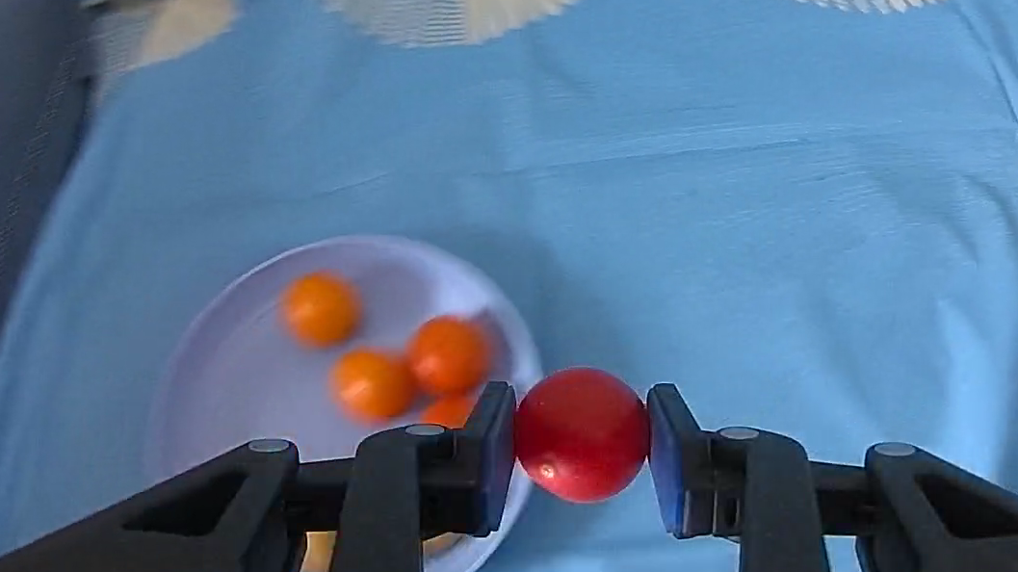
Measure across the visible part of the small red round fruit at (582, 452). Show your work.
True size ≈ 2.7 cm
Edge pixels: (582, 368), (582, 503)
Apparent size = 503 − 368 = 135 px
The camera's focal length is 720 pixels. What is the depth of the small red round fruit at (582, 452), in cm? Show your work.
Distance from the camera = focal length × true size / apparent size = 720 × 2.7 / 135 = 14.4 cm
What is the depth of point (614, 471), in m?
0.132
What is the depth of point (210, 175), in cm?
41.0
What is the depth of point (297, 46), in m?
0.459
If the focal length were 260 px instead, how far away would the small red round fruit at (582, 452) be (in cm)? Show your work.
Distance from the camera = focal length × true size / apparent size = 260 × 2.7 / 135 = 5.2 cm
